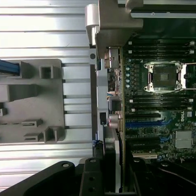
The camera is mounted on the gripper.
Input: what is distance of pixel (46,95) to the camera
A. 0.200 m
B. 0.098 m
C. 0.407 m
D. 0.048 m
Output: C
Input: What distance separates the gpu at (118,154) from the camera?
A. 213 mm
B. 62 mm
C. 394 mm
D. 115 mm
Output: D
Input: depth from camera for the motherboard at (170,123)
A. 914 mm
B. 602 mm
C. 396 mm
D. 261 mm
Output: C
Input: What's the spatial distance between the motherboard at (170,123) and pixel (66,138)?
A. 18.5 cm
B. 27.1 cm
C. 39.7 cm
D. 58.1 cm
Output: B
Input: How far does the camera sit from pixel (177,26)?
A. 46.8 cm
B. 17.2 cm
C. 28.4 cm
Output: C
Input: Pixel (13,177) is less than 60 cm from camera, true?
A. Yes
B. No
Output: A
